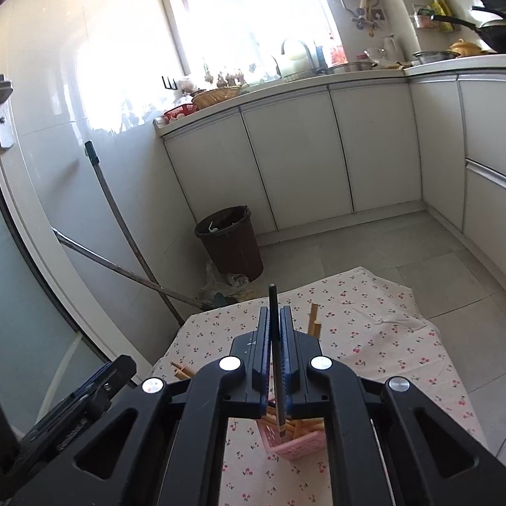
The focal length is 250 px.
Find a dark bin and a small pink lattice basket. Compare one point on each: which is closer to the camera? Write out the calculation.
Dark bin: pixel (231, 247), depth ≈ 101.3 cm
Small pink lattice basket: pixel (294, 449), depth ≈ 24.5 cm
Depths: 24.5 < 101.3
Answer: small pink lattice basket
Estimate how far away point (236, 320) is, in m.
0.56
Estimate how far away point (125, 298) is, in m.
0.65
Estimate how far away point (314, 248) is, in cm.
122.5
